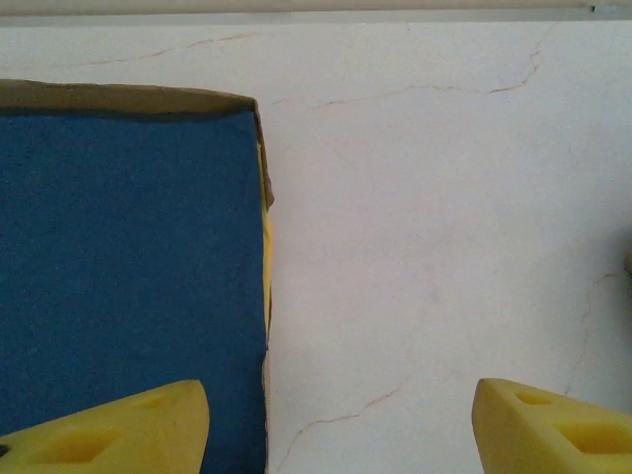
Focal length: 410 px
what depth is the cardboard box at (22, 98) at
21.7 cm
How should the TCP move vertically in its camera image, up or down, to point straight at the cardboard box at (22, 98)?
Up
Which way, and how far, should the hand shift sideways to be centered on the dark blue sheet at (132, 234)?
Left by 11.0 cm
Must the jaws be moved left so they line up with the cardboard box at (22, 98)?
Yes
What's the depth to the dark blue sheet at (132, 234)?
21.8 cm
